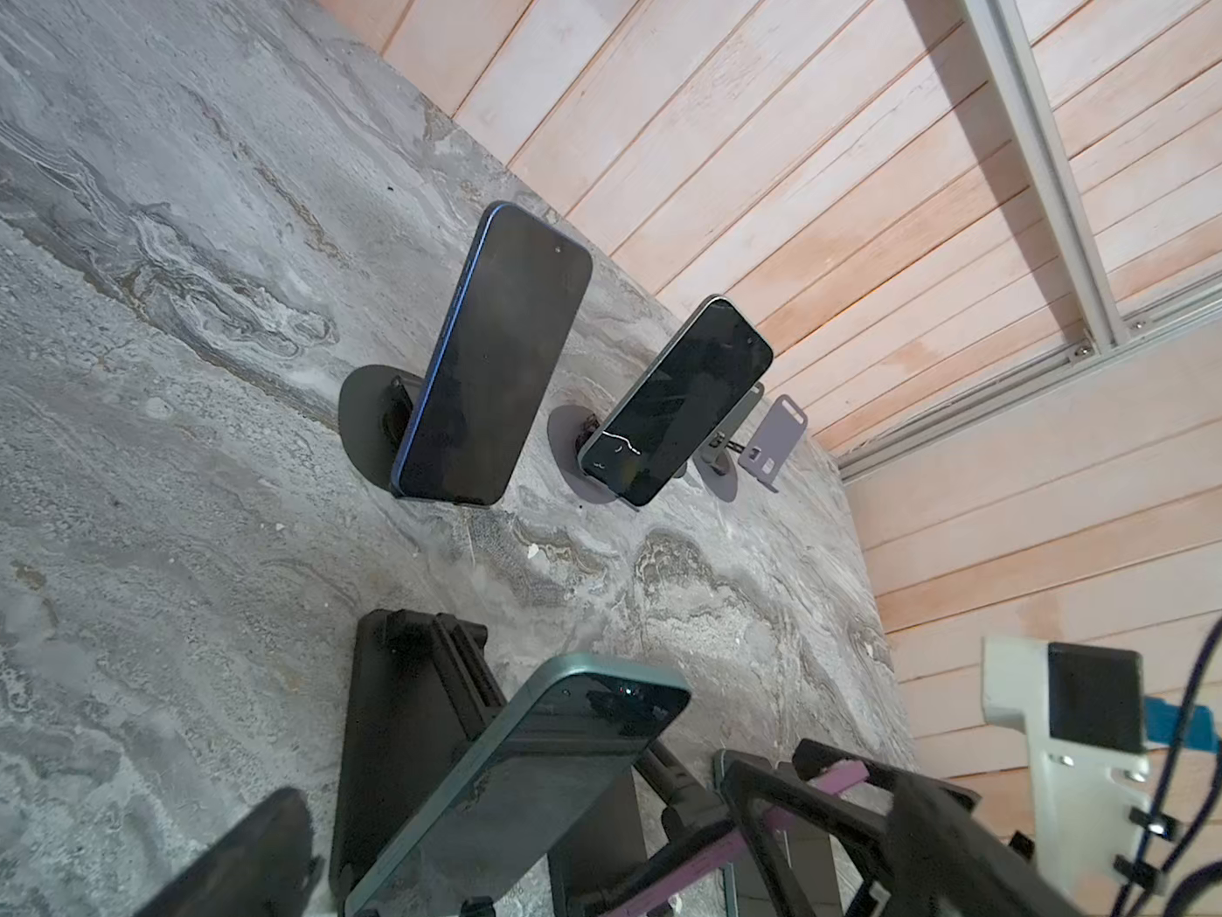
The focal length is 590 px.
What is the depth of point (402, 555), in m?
0.318
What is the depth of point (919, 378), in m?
0.823
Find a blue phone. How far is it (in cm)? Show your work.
Location: (524, 281)
Edges: (445, 500), (545, 222)
Apparent size = sqrt((545 - 445)^2 + (500 - 222)^2) = 295 px
Actual size ≈ 14.0 cm
Distance = focal length * actual size / apparent size = 590 * 14.0 / 295 = 28.0 cm
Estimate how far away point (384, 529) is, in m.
0.315
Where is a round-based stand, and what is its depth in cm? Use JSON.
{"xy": [372, 415], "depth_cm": 33.8}
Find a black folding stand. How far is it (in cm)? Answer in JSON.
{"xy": [425, 699], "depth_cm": 29.1}
